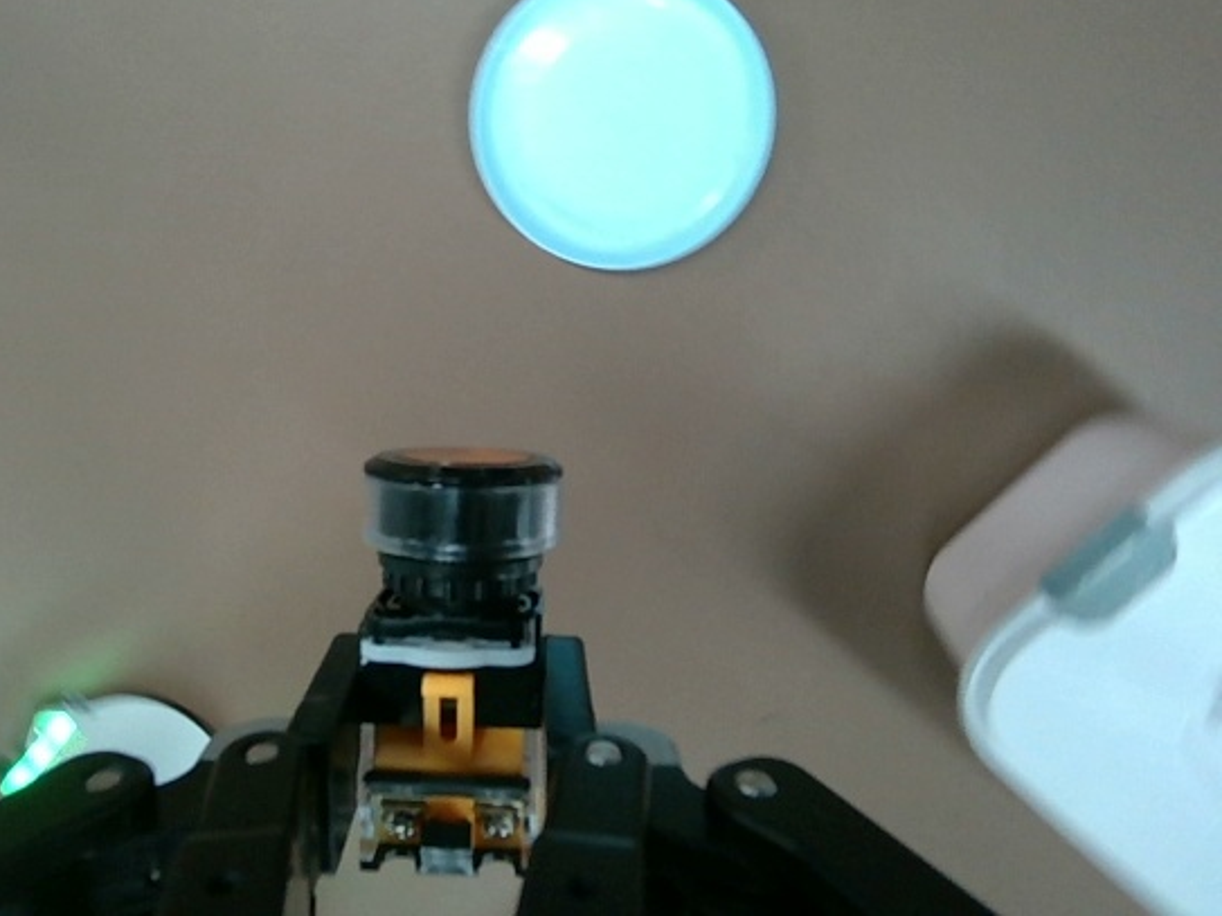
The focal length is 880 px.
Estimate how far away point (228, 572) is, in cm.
66.8
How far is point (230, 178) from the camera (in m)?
0.591
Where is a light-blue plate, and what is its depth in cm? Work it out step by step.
Position in the image: (624, 95)
Opposite edges: (471, 115), (775, 115)
Apparent size = 775 - 471 = 304 px
Real size: about 19.0 cm
Distance from the camera = focal length * real size / apparent size = 880 * 19.0 / 304 = 55.0 cm
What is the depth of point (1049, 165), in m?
0.548
